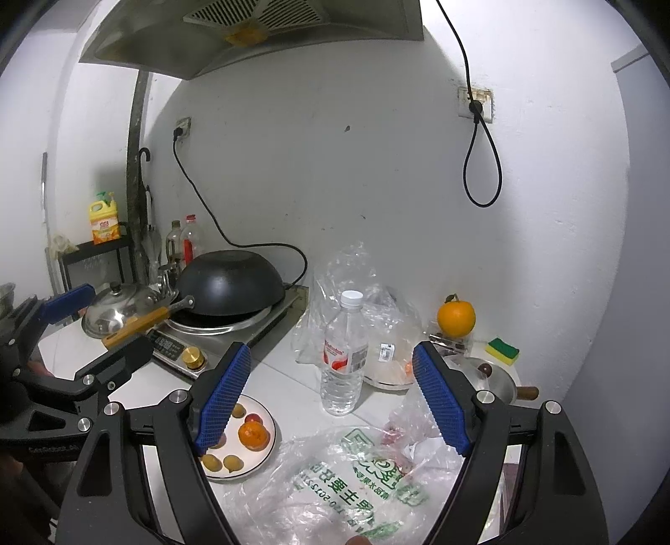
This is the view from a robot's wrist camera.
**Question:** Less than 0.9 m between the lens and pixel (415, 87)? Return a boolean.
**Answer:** true

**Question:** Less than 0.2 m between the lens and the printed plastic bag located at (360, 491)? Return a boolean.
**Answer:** false

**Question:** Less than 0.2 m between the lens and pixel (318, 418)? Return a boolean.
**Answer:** false

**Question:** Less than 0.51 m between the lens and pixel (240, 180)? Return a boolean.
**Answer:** false

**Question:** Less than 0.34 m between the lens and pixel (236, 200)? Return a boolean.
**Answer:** false

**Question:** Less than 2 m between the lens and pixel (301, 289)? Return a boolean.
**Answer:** true

